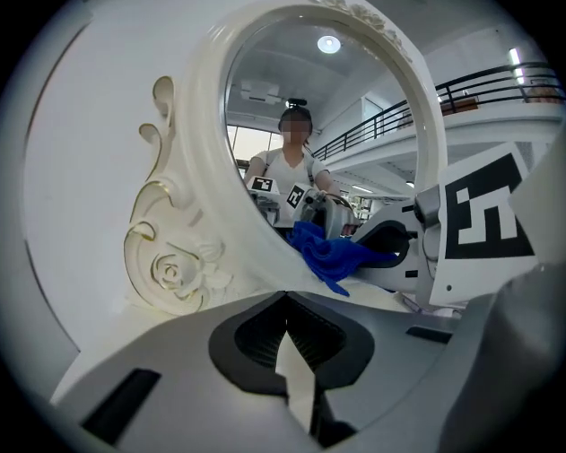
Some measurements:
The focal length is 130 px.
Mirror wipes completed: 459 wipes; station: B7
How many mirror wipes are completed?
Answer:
459 wipes
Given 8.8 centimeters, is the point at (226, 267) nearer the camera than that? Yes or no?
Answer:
No.
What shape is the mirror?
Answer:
The mirror is oval.
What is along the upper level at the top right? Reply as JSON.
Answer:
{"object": "railing"}
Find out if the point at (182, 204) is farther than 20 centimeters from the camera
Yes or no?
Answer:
No.
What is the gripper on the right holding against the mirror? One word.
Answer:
Cloth
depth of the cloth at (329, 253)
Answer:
13.5 centimeters.
